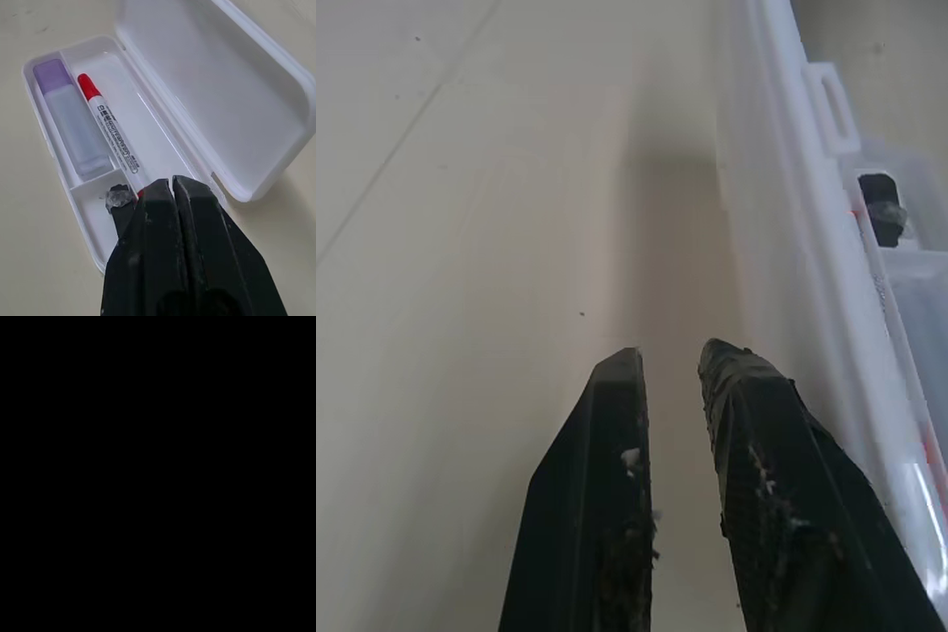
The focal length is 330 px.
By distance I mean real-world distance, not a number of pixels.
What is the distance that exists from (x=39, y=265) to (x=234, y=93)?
0.152 metres

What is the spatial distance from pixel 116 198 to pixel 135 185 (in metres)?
0.016

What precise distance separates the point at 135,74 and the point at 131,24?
1.59 inches

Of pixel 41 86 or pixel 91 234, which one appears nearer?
pixel 91 234

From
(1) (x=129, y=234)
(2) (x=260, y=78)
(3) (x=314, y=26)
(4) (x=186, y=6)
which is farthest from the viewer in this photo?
(3) (x=314, y=26)

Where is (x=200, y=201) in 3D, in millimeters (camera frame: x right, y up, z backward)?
(10, -10, -77)

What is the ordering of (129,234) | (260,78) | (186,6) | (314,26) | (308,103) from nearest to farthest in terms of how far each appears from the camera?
(129,234), (308,103), (260,78), (186,6), (314,26)

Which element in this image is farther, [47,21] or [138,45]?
[47,21]

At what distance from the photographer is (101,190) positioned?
8.58 inches

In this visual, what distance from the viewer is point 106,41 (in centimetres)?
29.8

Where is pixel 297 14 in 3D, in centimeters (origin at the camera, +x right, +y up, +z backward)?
(13.6, 14.1, -32.9)

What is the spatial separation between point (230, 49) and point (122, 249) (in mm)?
145

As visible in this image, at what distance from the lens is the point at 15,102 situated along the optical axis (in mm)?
267

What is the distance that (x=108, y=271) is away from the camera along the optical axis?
0.064m

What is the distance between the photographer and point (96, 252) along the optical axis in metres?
0.196

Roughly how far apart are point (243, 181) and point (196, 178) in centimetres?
3.8

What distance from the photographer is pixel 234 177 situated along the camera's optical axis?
205 millimetres

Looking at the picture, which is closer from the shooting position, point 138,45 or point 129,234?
point 129,234

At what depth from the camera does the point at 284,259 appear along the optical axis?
200 millimetres

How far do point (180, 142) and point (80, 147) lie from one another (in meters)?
0.072

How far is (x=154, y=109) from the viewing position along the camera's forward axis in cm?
25.9

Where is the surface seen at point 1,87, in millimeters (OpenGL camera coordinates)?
(-135, 61, -277)

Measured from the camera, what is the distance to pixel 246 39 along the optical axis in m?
0.167
